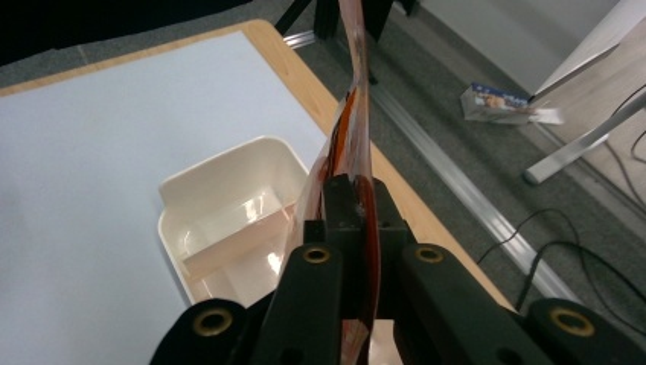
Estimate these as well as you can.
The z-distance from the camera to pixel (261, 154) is 34.0 cm.
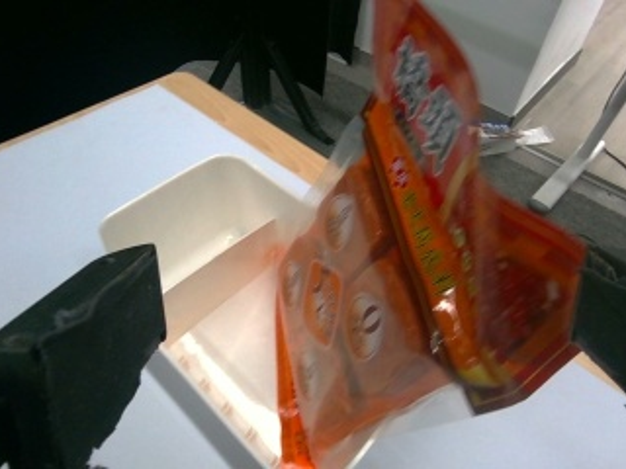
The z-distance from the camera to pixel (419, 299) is 19.3 cm.
